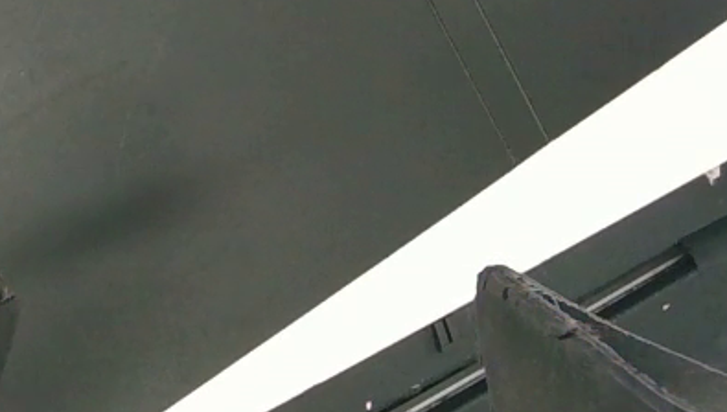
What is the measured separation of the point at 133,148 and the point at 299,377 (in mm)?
117

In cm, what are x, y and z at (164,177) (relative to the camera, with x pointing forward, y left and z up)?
(30.2, 7.7, 1.1)

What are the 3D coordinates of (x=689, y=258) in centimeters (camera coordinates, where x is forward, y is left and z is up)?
(41.1, -15.7, -2.5)

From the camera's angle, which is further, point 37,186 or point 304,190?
point 304,190

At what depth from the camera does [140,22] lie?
0.965 feet

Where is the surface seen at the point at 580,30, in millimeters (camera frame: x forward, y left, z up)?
(370, -96, 79)

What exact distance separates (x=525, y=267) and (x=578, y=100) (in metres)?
0.079

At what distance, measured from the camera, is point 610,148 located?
15.05 inches

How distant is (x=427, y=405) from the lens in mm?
364

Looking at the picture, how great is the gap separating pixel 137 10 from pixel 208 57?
3.3 centimetres

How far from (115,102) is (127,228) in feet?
0.160

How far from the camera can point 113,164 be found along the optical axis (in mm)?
294

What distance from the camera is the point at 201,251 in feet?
1.018

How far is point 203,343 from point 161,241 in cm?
4.4

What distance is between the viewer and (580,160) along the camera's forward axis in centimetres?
37.6

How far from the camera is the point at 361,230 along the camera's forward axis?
13.23 inches

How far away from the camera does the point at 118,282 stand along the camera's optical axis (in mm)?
299

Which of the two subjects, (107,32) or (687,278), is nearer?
(107,32)

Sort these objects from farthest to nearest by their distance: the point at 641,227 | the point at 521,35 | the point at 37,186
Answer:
the point at 641,227 → the point at 521,35 → the point at 37,186

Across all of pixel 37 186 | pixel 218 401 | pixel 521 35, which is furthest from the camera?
pixel 521 35

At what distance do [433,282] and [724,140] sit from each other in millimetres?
167

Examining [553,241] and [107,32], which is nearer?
[107,32]

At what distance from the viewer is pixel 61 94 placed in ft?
0.935
